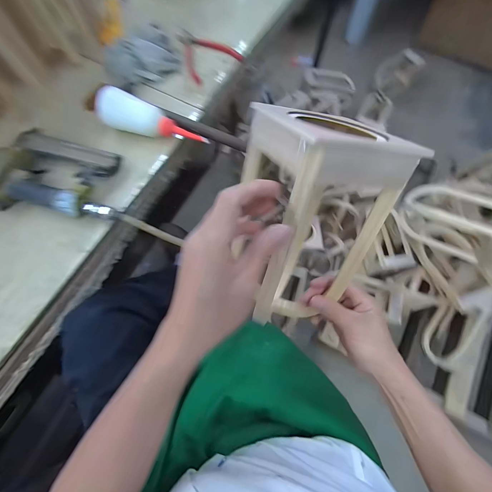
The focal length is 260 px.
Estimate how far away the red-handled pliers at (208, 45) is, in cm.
55.0
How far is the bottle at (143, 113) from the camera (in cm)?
45.4
